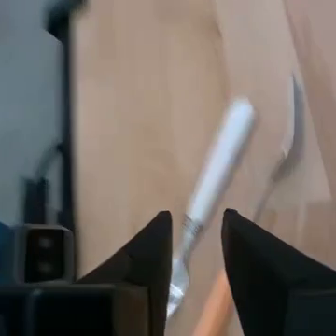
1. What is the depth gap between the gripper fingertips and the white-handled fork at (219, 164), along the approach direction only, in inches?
3.7 in
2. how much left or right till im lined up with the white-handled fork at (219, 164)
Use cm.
right: 2.1 cm
